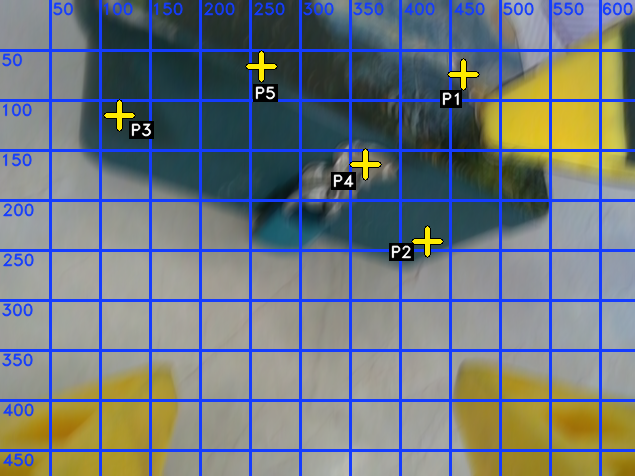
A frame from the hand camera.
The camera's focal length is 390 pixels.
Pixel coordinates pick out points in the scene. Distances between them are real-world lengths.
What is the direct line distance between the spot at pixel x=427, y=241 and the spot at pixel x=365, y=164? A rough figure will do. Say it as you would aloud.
Seven centimetres
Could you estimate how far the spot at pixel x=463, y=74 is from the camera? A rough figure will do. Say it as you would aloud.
Fifteen centimetres
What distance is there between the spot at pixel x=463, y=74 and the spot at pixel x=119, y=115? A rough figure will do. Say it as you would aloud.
Twelve centimetres
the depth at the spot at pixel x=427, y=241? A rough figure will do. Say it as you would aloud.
Eighteen centimetres
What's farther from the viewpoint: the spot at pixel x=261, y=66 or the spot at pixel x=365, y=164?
The spot at pixel x=365, y=164
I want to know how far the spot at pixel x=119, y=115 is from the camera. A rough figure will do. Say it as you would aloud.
Twelve centimetres
